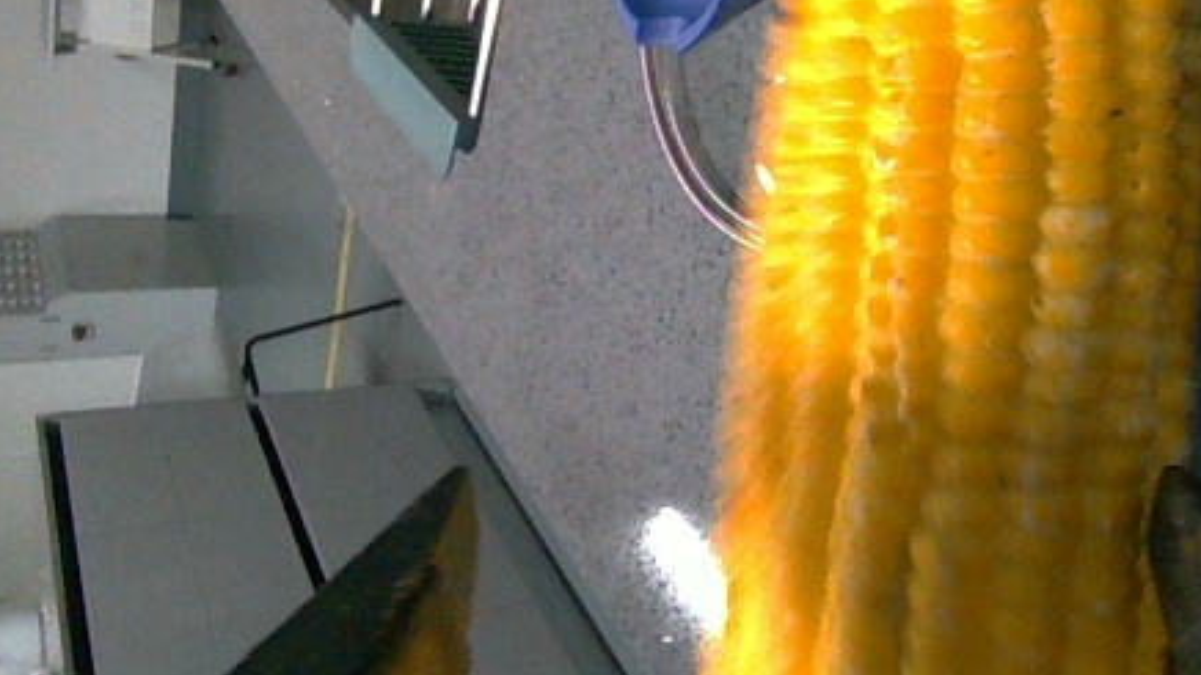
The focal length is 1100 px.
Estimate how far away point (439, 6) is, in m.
0.67
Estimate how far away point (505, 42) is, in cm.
50.6
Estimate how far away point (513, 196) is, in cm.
49.9
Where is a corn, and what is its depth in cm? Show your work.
Location: (965, 331)
Edges: (761, 220), (1200, 256)
Apparent size = √((1200 − 761)² + (256 − 220)²) = 440 px
Physical size ≈ 4.5 cm
Distance from the camera = focal length × physical size ÷ apparent size = 1100 × 4.5 ÷ 440 = 11.2 cm
